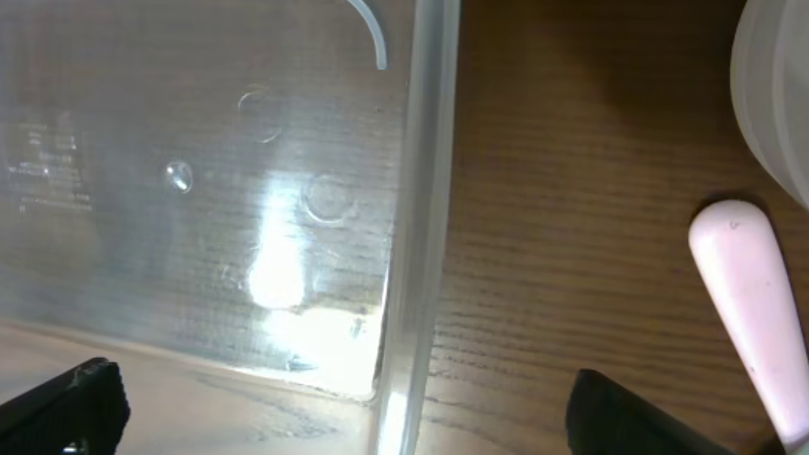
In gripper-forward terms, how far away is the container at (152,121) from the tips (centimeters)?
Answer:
About 12.0 centimeters.
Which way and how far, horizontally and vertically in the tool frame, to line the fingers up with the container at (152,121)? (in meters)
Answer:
Move the gripper 0.073 meters left and 0.026 meters up.
